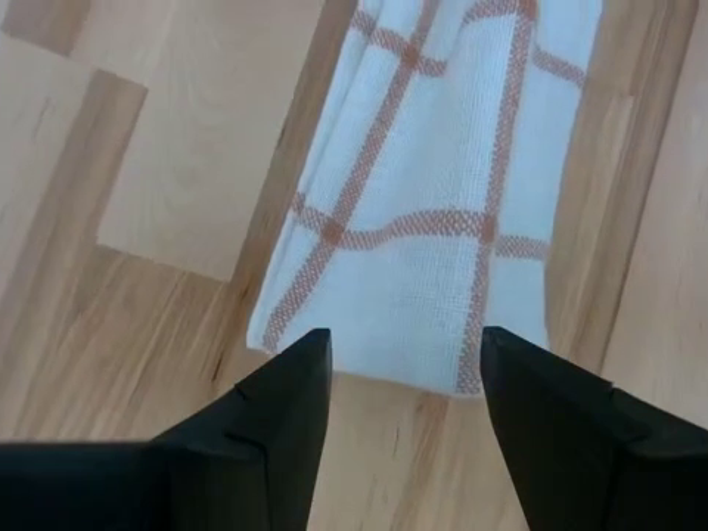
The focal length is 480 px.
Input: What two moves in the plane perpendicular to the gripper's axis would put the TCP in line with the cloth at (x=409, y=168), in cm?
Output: 0.4 centimeters to the right, 3.2 centimeters up
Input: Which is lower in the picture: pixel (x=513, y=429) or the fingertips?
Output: pixel (x=513, y=429)
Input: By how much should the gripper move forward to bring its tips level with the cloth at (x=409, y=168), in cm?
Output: 7.0 centimeters
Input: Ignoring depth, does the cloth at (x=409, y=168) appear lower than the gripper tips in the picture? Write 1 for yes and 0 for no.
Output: 0
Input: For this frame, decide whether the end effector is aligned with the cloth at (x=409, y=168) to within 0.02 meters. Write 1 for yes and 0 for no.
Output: 0
